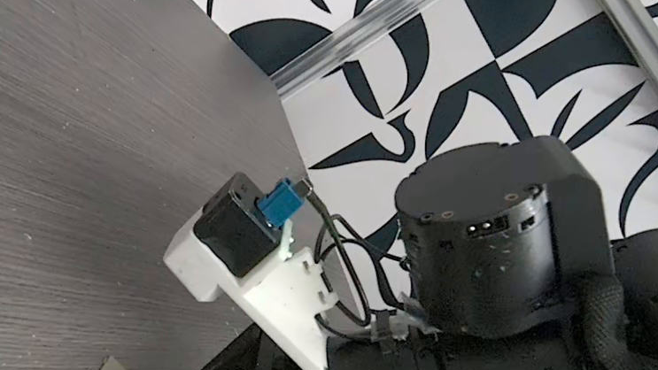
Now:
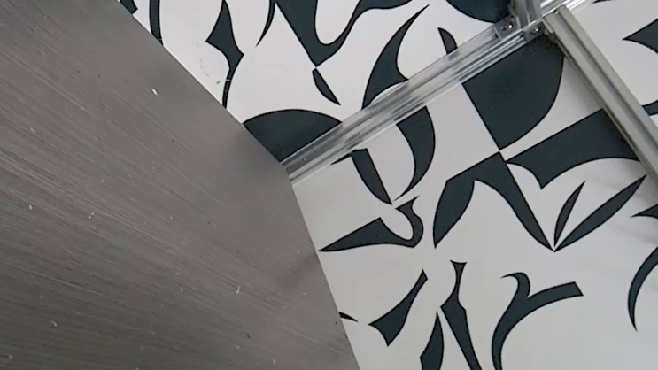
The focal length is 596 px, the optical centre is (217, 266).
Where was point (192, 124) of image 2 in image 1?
[175, 34]
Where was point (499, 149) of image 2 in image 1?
[495, 57]
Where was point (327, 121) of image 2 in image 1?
[317, 31]
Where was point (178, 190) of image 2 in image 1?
[160, 102]
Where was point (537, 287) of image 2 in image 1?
hidden
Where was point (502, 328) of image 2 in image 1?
hidden
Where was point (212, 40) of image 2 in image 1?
out of view
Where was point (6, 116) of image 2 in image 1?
out of view
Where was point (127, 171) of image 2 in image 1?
[105, 80]
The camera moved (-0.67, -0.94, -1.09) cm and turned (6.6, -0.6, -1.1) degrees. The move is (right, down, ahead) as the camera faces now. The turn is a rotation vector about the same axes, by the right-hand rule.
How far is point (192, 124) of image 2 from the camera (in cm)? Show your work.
Match in image 1: (175, 34)
Lens distortion: small, but non-square pixels can throw off triangulation
Estimated depth: about 66.7 cm
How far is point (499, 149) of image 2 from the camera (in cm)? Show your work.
Match in image 1: (495, 57)
Lens distortion: small, but non-square pixels can throw off triangulation
Estimated depth: about 87.1 cm
